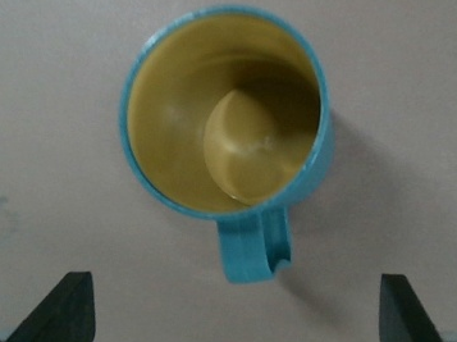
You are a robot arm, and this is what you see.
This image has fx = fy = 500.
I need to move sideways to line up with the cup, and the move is 0.014 m to the left.
